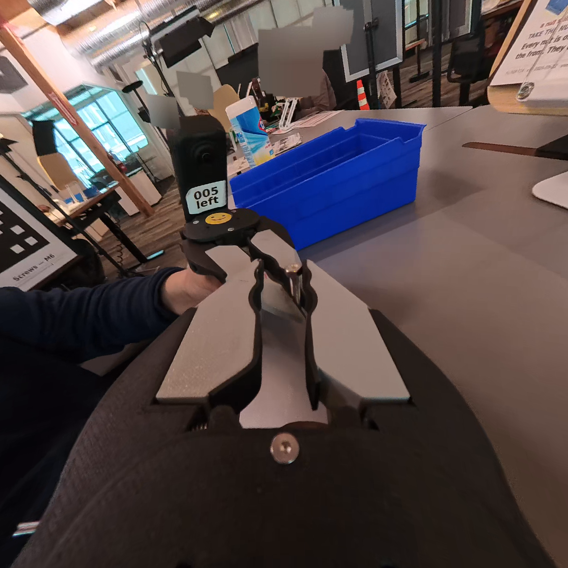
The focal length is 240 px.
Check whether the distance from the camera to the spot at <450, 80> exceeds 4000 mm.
no

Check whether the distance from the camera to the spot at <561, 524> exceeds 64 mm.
yes

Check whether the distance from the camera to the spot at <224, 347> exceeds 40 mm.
yes

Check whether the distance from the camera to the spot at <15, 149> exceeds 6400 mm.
no

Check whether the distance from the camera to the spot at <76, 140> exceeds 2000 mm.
yes

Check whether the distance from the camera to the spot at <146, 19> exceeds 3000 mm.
yes

